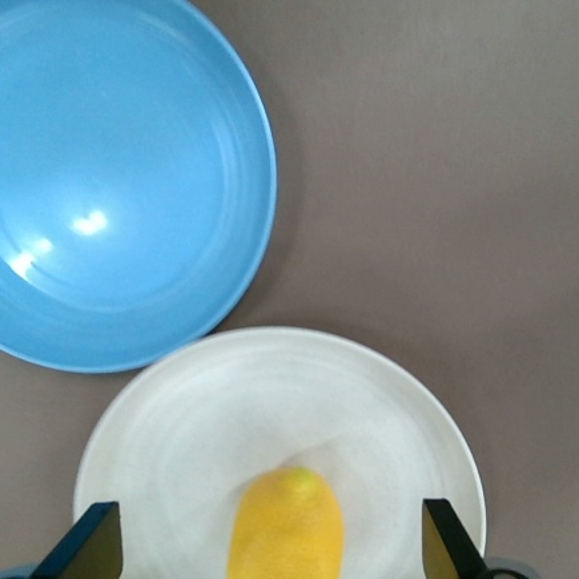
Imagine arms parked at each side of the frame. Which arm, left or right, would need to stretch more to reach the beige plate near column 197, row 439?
Right.
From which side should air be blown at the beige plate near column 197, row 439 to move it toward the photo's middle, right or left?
Left.
